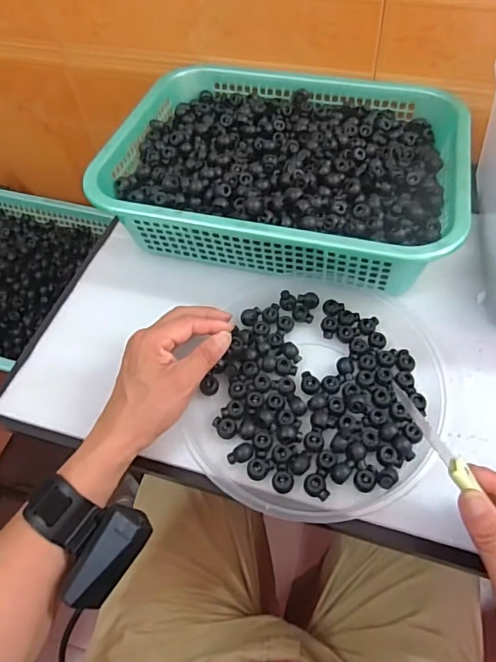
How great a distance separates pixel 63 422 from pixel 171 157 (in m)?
0.31

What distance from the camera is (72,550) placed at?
0.38 m

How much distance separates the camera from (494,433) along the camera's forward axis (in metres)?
0.43

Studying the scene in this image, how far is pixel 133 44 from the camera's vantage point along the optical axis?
0.66m

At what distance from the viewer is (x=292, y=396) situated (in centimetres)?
45.5

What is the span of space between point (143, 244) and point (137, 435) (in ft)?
0.74

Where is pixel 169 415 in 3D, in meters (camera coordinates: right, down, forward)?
(-0.064, 0.068, 0.411)

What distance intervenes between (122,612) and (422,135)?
0.62 meters

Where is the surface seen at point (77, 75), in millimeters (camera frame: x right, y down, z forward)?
(-256, -385, 717)

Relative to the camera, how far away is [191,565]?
0.55m

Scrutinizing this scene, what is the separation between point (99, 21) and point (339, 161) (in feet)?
1.28

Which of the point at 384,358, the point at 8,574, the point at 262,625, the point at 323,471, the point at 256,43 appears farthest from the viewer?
the point at 256,43

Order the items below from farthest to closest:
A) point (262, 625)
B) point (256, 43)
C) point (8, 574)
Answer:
point (256, 43) > point (262, 625) > point (8, 574)

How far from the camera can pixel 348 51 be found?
576 mm

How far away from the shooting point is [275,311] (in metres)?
0.51

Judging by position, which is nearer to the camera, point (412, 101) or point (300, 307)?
point (300, 307)

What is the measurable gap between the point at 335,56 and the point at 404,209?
26.0cm

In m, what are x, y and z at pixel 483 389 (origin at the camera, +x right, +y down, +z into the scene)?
(0.219, 0.053, 0.454)

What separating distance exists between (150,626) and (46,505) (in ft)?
0.69

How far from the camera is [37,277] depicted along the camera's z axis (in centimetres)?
74.7

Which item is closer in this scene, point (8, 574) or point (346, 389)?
point (8, 574)

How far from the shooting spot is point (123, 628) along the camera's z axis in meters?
0.51

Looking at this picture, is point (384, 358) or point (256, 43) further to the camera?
point (256, 43)
